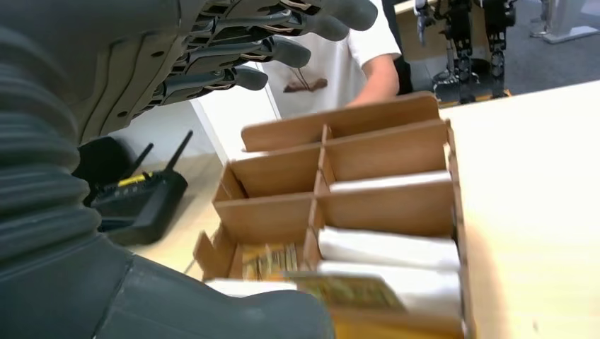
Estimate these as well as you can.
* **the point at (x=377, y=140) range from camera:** 25.1 centimetres
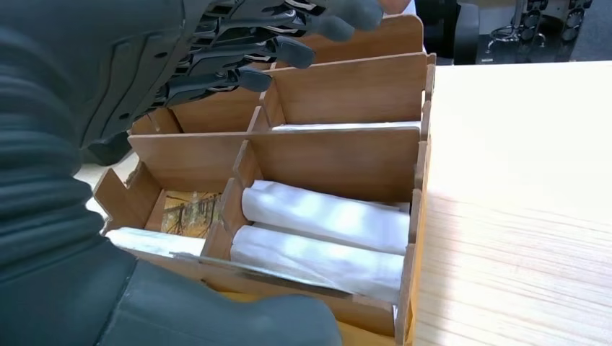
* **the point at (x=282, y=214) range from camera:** 17.9 centimetres
